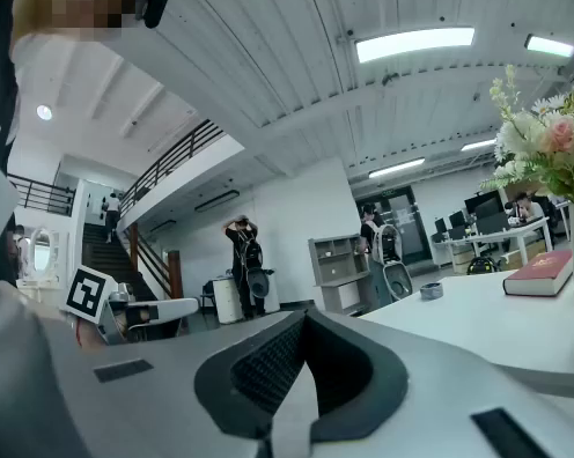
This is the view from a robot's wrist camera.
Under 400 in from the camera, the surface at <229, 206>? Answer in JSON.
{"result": true}

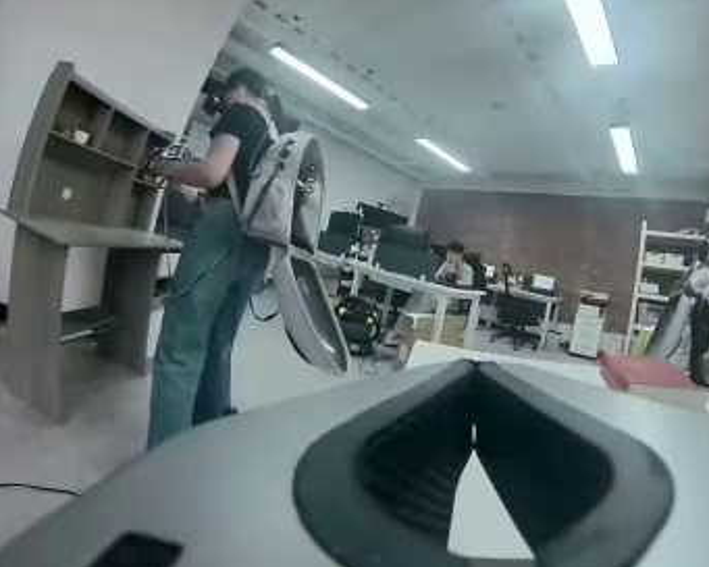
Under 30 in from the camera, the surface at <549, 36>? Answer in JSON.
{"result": false}

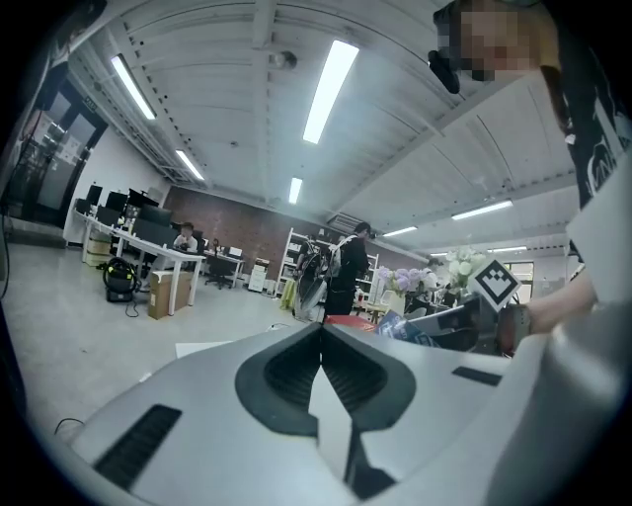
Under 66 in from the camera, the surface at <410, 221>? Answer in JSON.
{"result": false}

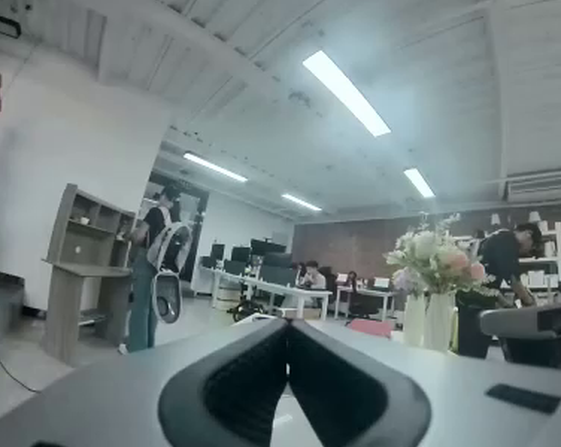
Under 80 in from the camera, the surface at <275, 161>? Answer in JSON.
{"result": false}

